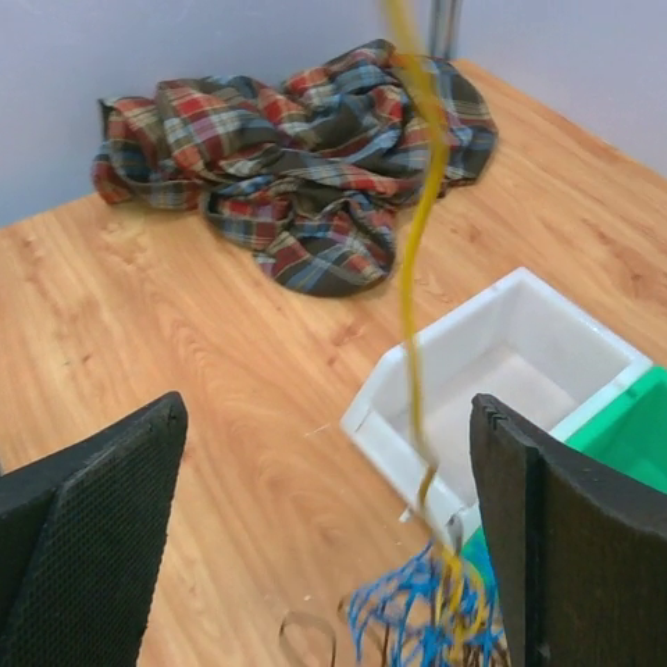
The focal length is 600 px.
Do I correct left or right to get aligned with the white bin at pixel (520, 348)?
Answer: right
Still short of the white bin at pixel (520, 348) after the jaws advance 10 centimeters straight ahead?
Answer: yes
